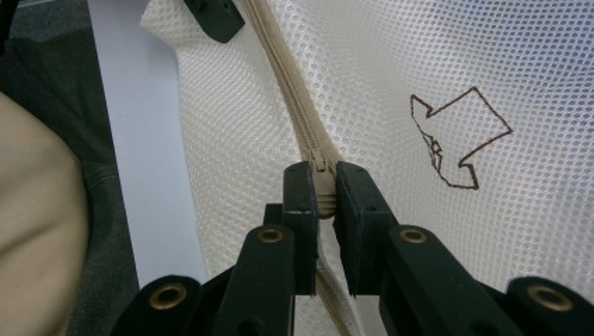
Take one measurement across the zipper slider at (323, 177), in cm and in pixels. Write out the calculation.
Actual size ≈ 2.3 cm
Opposite edges: (318, 149), (331, 215)
Size in the image = √((331 - 318)² + (215 - 149)²) = 67 px
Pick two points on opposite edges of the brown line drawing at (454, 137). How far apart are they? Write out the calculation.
Actual size ≈ 4.7 cm
Opposite edges: (428, 149), (502, 118)
Size in the image = √((502 - 428)² + (149 - 118)²) = 80 px
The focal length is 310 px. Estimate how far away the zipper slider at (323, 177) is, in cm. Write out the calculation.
Distance = focal length × actual size / size in the image = 310 × 2.3 / 67 = 10.6 cm
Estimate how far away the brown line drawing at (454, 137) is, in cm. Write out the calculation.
Distance = focal length × actual size / size in the image = 310 × 4.7 / 80 = 18.2 cm
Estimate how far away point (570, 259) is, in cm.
14.8
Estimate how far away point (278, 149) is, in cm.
12.2
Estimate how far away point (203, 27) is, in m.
0.167
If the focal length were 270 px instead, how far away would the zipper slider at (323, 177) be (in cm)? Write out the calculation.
Distance = focal length × actual size / size in the image = 270 × 2.3 / 67 = 9.3 cm
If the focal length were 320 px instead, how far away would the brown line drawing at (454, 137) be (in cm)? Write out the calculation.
Distance = focal length × actual size / size in the image = 320 × 4.7 / 80 = 18.8 cm
